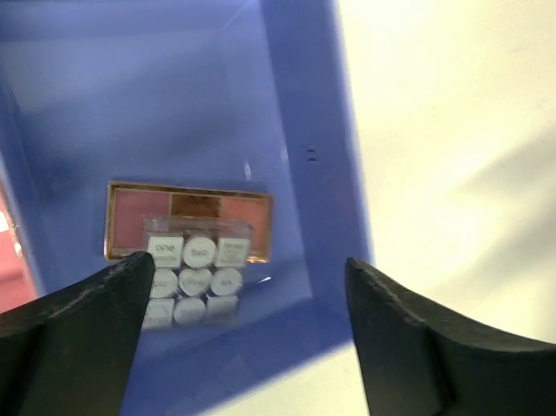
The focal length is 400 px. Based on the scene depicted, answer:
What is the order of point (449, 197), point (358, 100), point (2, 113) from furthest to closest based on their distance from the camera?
point (449, 197) → point (358, 100) → point (2, 113)

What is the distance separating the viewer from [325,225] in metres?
0.26

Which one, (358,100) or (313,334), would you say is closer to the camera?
(313,334)

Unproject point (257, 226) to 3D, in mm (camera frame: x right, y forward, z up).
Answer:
(-14, 263, -13)

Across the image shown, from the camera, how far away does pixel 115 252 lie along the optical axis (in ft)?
0.73

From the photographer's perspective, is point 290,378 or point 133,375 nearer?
point 133,375

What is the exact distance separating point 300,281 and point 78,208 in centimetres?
15.9

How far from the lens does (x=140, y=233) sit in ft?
0.75

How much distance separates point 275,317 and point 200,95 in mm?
159

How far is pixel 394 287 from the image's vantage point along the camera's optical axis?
4.32 inches

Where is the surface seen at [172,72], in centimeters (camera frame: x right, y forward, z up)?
(-6.4, 23.7, 8.2)

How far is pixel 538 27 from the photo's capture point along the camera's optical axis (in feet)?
1.28

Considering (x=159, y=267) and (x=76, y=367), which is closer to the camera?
(x=76, y=367)

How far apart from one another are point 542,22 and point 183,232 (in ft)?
1.32

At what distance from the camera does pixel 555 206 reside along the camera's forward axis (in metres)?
0.43

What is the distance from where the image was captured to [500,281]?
1.322ft

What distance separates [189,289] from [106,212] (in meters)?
0.07

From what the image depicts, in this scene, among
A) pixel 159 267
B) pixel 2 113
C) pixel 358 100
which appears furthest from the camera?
pixel 358 100

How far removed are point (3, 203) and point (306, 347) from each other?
0.568 ft

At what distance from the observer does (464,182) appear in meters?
0.36

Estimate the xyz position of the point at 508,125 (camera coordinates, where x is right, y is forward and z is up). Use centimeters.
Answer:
(22.0, 38.5, 7.9)

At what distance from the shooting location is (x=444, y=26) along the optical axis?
33.7 centimetres

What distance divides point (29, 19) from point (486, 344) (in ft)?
0.80
